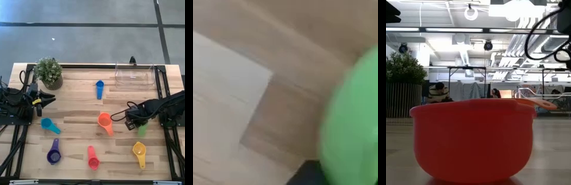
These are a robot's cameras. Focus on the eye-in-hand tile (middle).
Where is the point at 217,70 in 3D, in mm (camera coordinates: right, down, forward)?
(-24, -8, 138)

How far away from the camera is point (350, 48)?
0.426 ft

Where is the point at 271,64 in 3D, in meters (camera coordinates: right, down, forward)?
(-0.005, -0.010, 0.135)

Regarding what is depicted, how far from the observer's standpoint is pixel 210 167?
15.3cm

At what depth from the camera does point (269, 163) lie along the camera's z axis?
0.15m

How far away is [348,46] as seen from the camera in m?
0.13

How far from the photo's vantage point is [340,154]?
0.303ft

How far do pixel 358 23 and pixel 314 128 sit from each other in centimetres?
4.1

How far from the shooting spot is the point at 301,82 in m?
0.14

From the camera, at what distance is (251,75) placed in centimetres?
13.7

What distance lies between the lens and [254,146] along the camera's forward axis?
0.483 ft

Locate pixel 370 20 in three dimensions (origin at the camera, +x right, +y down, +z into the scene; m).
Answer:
(0.028, -0.023, 0.126)

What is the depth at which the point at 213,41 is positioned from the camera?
0.13 m
